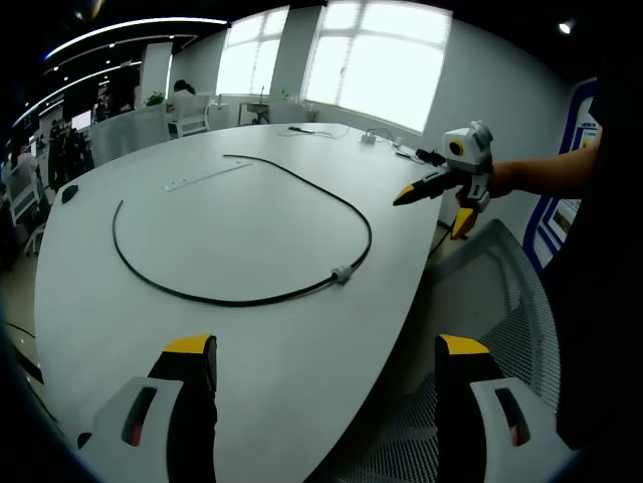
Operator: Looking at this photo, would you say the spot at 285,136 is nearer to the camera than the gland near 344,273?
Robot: No.
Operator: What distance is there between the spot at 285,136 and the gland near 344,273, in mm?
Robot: About 993 mm apart.
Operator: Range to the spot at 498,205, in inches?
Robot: 69.0 in or so.
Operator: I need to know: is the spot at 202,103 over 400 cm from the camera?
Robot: No.
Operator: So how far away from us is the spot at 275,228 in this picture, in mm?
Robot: Roughly 390 mm.
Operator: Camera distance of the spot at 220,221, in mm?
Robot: 373 mm from the camera.
